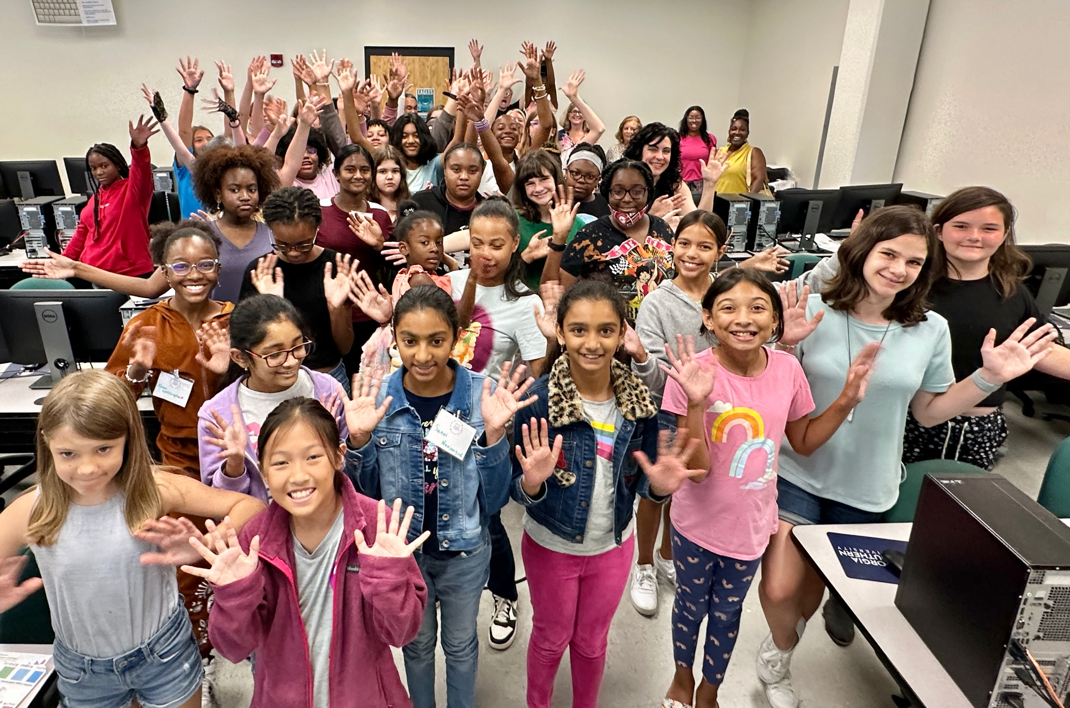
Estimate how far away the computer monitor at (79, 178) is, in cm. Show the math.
Edges: (75, 157), (84, 194)
Real size: about 38.0 cm
Size in the image = sqrt((84 - 75)^2 + (194 - 157)^2) = 38 px
Focal length: about 630 px
Distance = focal length * real size / size in the image = 630 * 38.0 / 38 = 630.0 cm
